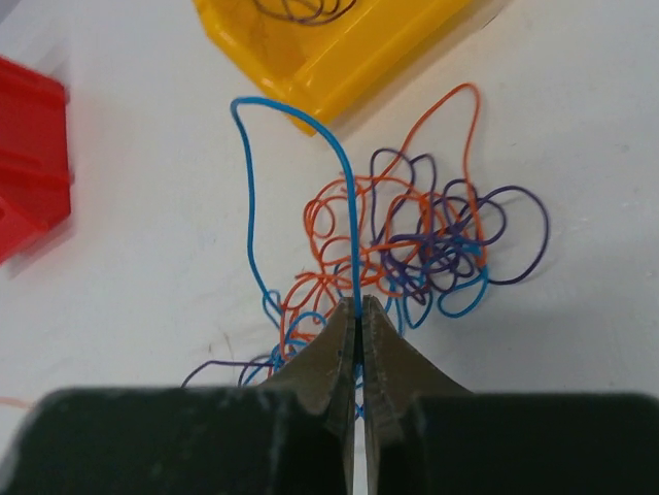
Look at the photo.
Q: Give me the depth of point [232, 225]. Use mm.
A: 298
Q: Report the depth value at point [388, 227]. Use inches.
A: 9.0
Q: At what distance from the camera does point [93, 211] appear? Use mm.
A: 397
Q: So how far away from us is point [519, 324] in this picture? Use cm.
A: 18.7
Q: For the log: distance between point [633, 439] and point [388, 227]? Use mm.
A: 202
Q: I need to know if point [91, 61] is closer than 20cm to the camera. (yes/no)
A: No
